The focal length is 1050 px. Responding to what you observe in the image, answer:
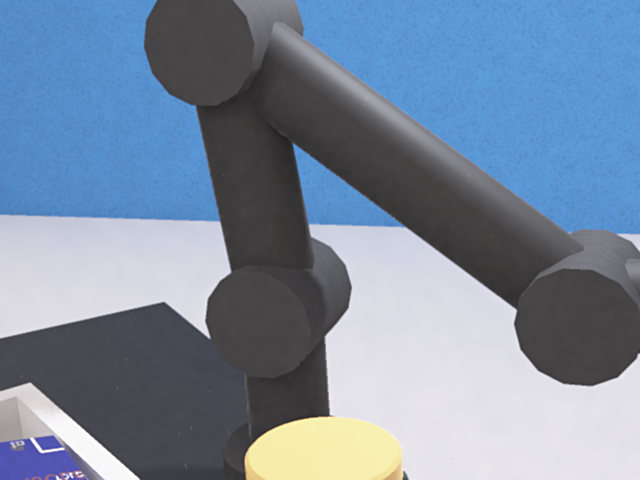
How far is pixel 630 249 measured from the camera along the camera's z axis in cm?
67.1

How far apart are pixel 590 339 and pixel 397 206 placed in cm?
14.1

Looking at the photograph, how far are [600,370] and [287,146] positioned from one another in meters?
0.242

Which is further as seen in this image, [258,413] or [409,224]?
[258,413]

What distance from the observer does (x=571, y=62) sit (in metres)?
3.464

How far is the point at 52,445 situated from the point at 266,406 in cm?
18.3

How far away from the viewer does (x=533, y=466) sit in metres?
2.125

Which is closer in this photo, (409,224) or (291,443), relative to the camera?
(291,443)

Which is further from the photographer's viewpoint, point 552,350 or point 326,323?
point 326,323

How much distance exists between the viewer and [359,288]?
321.0 centimetres

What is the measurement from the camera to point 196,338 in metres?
1.052

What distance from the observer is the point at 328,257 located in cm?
73.7

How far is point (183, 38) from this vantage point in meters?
0.651

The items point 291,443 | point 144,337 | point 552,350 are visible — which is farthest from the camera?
point 144,337

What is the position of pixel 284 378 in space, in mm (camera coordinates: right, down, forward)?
(-24, 94, 714)

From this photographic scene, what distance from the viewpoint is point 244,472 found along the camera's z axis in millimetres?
725

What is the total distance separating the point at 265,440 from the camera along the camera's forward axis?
0.525 metres

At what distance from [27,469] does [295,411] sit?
0.722 feet

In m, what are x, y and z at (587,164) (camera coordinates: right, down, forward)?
(0.900, -0.254, 3.546)

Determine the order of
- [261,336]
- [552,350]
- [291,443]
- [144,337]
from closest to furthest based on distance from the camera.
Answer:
[291,443] < [552,350] < [261,336] < [144,337]

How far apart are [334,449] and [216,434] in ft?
1.164

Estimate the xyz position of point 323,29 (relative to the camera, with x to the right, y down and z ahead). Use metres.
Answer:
(0.012, -0.736, 3.686)

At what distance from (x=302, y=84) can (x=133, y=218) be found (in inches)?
140.50
